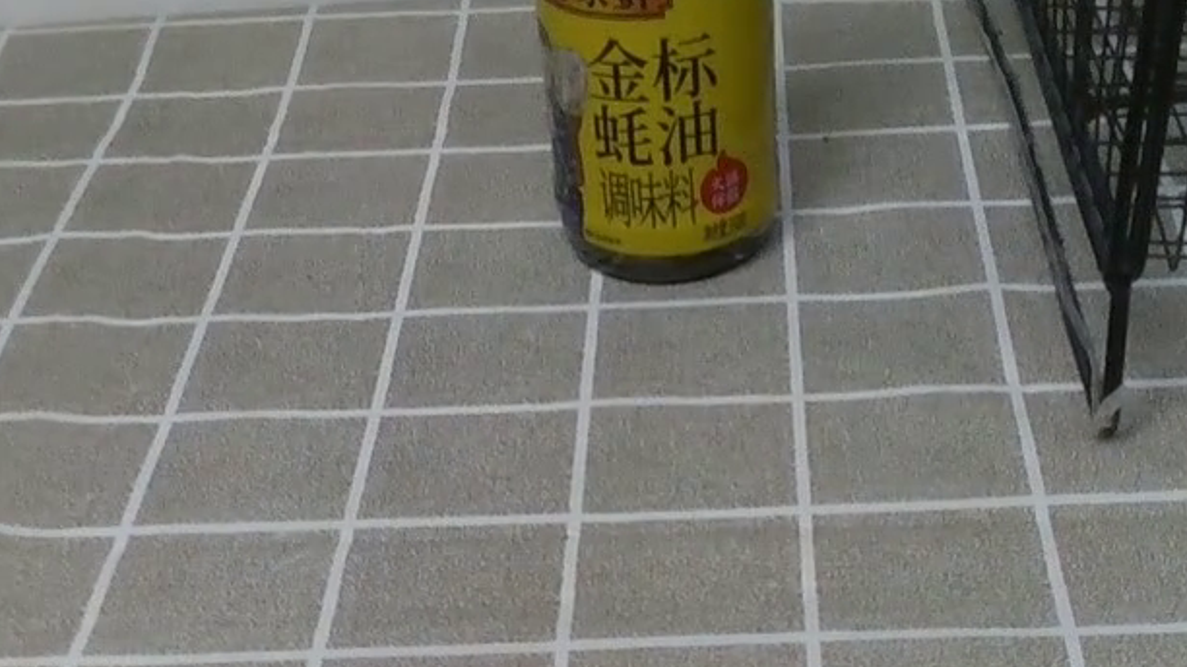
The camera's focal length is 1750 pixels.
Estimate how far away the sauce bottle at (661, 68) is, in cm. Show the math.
True size ≈ 5.4 cm
Edge pixels: (543, 71), (774, 66)
Apparent size = sqrt((774 - 543)^2 + (71 - 66)^2) = 231 px
Distance from the camera = focal length * true size / apparent size = 1750 * 5.4 / 231 = 40.9 cm
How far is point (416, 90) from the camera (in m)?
0.517
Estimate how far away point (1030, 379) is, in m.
0.399
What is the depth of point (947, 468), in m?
0.377
